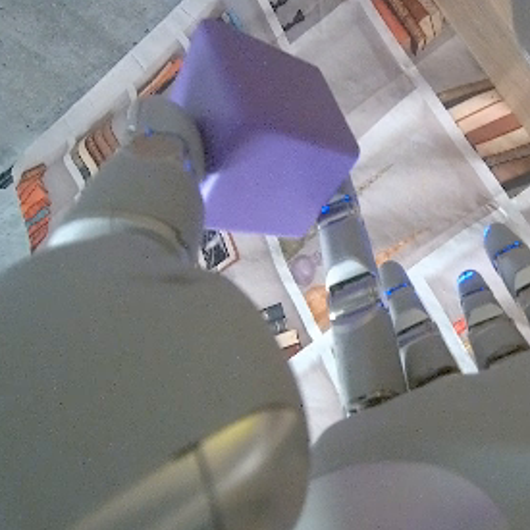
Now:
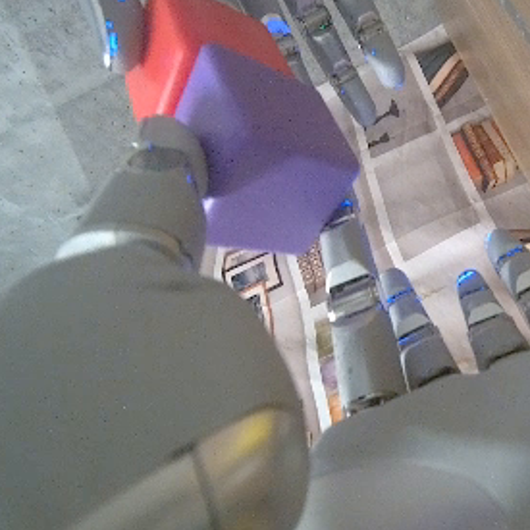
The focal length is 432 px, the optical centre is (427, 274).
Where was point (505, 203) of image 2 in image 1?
[438, 62]
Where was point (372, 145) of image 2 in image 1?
[288, 28]
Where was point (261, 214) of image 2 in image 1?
moved
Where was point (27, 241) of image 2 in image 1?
out of view
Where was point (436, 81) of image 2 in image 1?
out of view
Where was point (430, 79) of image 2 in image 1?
out of view
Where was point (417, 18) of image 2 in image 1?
out of view
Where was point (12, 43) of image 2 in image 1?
out of view
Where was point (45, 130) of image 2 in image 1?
out of view
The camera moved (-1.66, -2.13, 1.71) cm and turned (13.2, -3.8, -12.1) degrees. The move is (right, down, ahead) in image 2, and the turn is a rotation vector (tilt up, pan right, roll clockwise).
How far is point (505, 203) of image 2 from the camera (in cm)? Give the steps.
Same point in image 1: (438, 62)
Lens distortion: small, but non-square pixels can throw off triangulation
Depth by eye ≈ 64.8 cm
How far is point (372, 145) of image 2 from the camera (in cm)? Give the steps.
Same point in image 1: (288, 28)
Lens distortion: small, but non-square pixels can throw off triangulation
Depth by eye ≈ 79.7 cm
